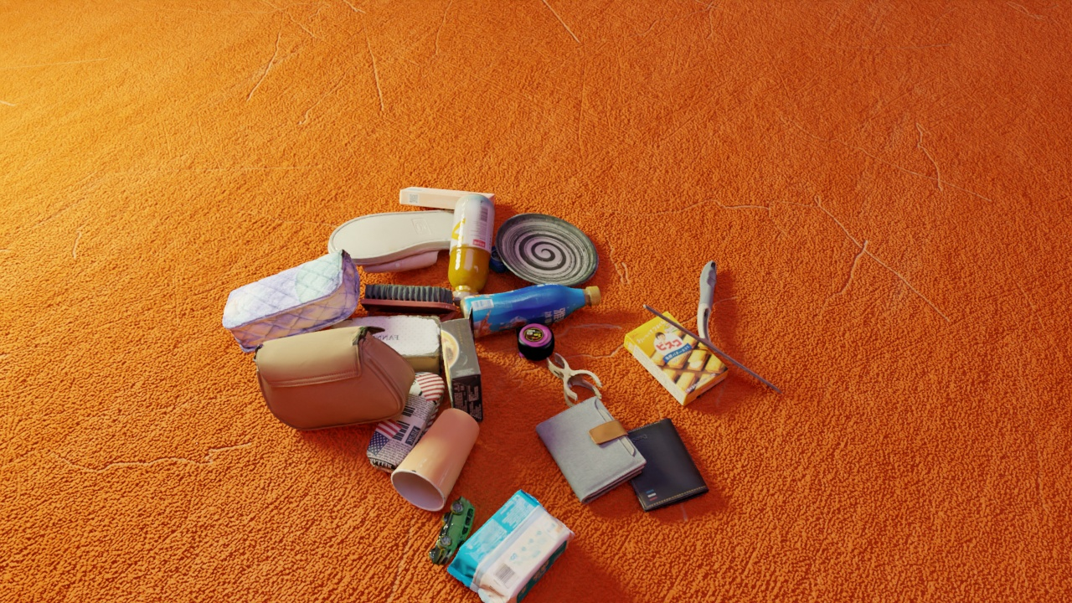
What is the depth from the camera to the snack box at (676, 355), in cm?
115.9
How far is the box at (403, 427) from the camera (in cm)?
107.1
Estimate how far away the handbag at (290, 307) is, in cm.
115.8
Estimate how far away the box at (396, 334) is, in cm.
114.3
